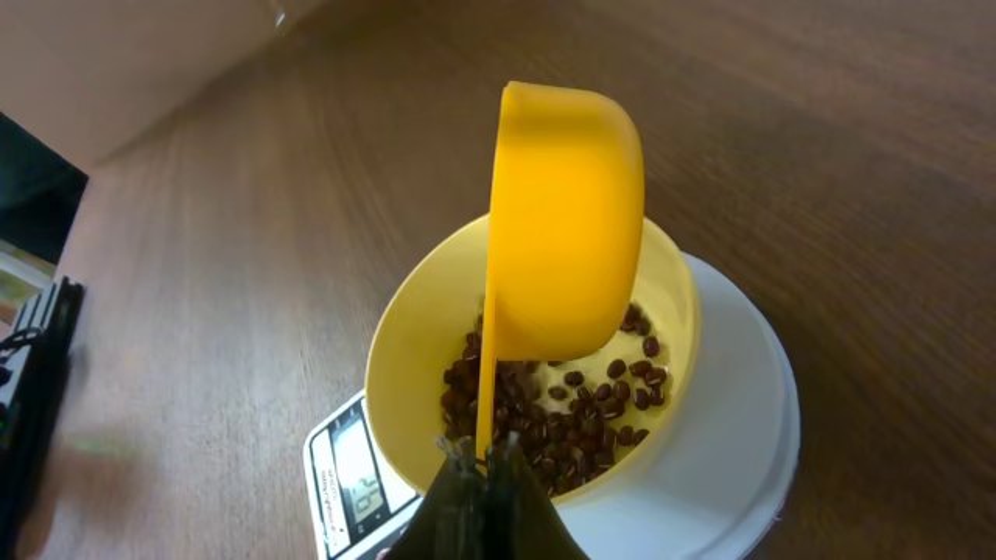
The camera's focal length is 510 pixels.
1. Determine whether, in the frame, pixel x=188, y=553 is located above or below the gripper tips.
below
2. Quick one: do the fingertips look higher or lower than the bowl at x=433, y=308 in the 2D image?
lower
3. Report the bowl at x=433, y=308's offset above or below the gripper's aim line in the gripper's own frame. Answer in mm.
down 30 millimetres
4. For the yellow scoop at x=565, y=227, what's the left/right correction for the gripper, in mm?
right 16 millimetres
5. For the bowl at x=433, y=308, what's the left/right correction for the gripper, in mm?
left 26 millimetres
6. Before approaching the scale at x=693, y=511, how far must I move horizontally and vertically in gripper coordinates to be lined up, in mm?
right 64 millimetres, down 64 millimetres
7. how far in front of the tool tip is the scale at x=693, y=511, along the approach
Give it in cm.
4.5 centimetres
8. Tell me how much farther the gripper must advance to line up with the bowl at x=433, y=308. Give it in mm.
119 millimetres
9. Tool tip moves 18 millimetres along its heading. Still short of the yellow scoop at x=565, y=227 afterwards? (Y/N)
Y
